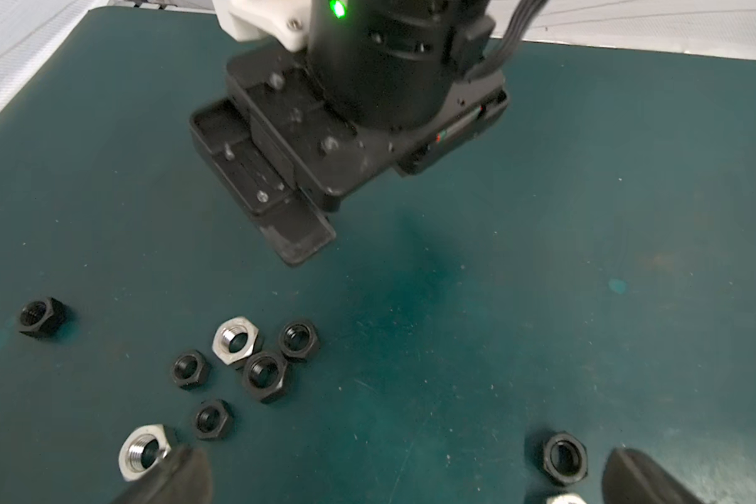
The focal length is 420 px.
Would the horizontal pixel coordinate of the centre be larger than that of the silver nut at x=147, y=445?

Yes

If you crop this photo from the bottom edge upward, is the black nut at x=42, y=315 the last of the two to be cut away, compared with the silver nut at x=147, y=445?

Yes

